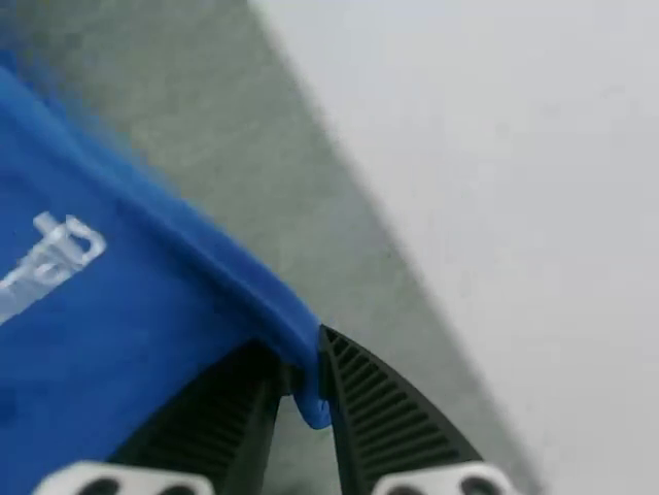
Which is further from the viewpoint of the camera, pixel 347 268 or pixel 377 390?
pixel 347 268

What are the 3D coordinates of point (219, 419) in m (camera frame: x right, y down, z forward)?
(-0.023, 0.033, 0.090)

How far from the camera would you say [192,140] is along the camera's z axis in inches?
10.08

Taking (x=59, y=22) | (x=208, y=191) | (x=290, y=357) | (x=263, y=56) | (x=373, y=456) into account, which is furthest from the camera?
(x=263, y=56)

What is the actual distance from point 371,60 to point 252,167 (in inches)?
4.60

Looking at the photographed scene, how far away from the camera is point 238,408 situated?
0.094 metres

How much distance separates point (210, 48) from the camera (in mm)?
272

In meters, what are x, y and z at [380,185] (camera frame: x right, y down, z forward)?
(0.032, -0.049, 0.359)

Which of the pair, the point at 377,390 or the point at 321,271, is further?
the point at 321,271

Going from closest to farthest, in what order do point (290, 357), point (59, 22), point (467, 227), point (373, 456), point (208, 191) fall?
point (373, 456) → point (290, 357) → point (59, 22) → point (208, 191) → point (467, 227)

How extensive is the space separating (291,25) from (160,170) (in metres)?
0.160

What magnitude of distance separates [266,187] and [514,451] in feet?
1.231

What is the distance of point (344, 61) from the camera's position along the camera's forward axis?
0.329 m

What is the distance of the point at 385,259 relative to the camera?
370mm

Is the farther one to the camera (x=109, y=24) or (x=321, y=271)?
(x=321, y=271)

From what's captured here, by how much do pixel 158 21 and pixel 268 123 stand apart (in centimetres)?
8.2

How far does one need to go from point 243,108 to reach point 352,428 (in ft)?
0.779

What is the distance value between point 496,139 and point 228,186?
0.179 metres

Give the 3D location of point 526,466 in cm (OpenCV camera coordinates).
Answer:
(17.4, 20.3, 43.4)

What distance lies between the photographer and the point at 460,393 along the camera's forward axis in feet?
1.394

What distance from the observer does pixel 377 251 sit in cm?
36.3

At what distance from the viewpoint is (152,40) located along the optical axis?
0.246 m

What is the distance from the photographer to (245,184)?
0.279 meters
